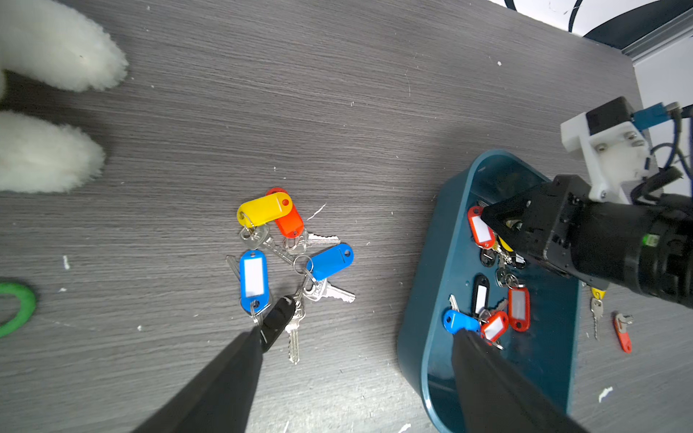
Q1. Has the spot at pixel (211, 74) got more than 15 in of space between it and the camera?
1. No 2. Yes
A1. 1.

Q2. Distance of the spot at pixel (339, 416) from the lens?
1. 4.6 in 2. 8.8 in
A2. 2.

Q3. Distance of the spot at pixel (211, 74) relative to the spot at pixel (521, 211)?
1. 40.5 in 2. 12.6 in 3. 22.6 in 4. 72.8 in
A3. 2.

Q4. depth of the spot at pixel (157, 364)
1. 4.6 in 2. 7.5 in
A4. 2.

Q5. How far off is the spot at pixel (275, 396) from whoever took this picture?
1. 23.8 in 2. 16.8 in 3. 11.8 in 4. 8.3 in
A5. 4.

Q6. What's the camera depth reading for the spot at pixel (521, 211)?
1. 8.9 in 2. 5.4 in 3. 3.3 in
A6. 1.

Q7. Could you estimate how much farther the spot at pixel (639, 406) is from the camera than the spot at pixel (435, 181)?
1. 2.1 in 2. 3.6 in
A7. 1.

Q8. Distance, the spot at pixel (639, 406) to the spot at pixel (435, 181)?
1. 17.1 in 2. 7.8 in 3. 37.3 in 4. 81.5 in
A8. 1.

